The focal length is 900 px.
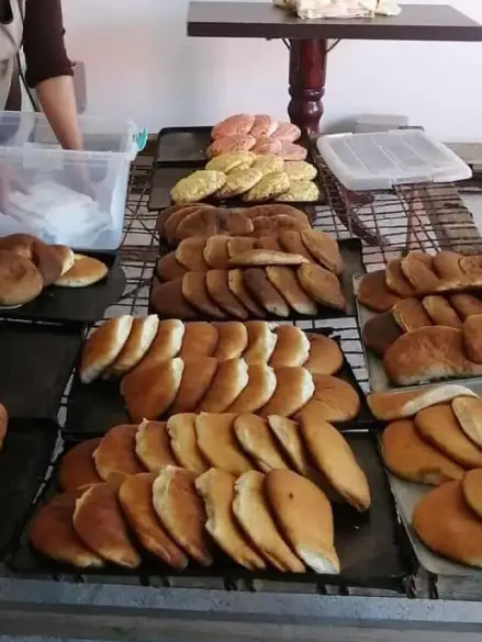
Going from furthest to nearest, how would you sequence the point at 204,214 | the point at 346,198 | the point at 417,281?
the point at 346,198, the point at 204,214, the point at 417,281

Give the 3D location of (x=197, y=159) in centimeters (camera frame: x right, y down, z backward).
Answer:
(-13, -48, -264)

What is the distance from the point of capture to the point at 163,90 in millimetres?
4610

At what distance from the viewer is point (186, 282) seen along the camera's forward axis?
1821 millimetres

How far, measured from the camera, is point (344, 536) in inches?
50.7

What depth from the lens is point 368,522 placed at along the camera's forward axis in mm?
1318

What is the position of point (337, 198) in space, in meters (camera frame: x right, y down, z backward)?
(0.27, -0.34, -2.49)

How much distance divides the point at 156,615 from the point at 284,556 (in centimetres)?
44

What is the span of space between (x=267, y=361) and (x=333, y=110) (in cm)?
334

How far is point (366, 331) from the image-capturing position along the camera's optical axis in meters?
1.72

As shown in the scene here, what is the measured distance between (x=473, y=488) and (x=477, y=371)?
0.35 m

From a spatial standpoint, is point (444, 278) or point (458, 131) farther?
point (458, 131)

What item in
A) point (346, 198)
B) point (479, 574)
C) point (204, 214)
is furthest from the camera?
point (346, 198)

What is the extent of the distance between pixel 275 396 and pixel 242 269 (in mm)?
464

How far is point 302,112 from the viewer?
3.27 metres

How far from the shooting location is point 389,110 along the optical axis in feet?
15.3

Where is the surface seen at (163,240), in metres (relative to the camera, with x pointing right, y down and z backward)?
(-0.18, -0.19, -2.12)

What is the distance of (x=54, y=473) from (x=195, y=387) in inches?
10.2

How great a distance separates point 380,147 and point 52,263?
3.81 feet

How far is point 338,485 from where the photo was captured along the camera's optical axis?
4.28 feet

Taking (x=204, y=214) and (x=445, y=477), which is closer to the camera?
(x=445, y=477)

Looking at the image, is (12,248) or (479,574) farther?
(12,248)

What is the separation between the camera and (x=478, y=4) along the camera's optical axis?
443cm
